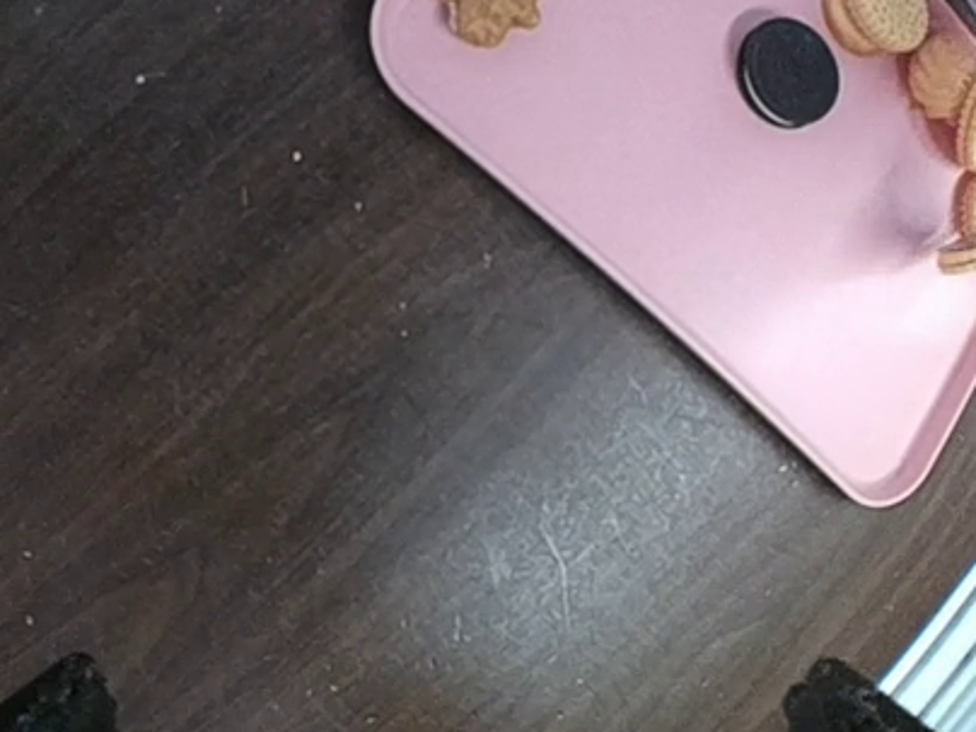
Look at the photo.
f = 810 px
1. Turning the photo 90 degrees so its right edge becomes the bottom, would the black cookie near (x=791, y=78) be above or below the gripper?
below
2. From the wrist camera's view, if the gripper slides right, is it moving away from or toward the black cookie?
toward
